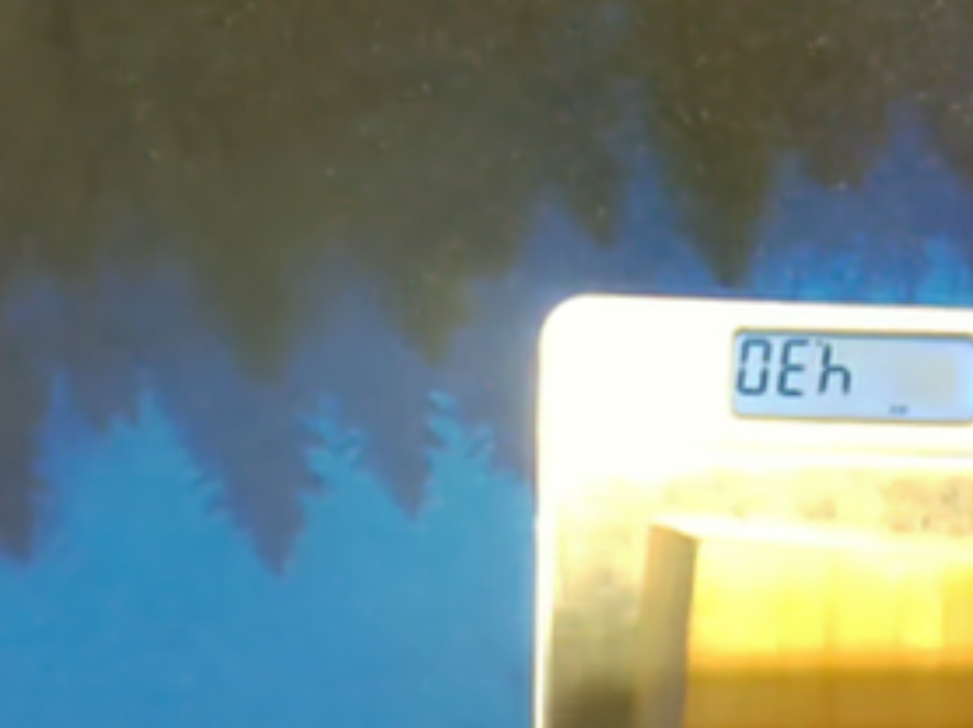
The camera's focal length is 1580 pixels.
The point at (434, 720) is 0.0 in above the table.
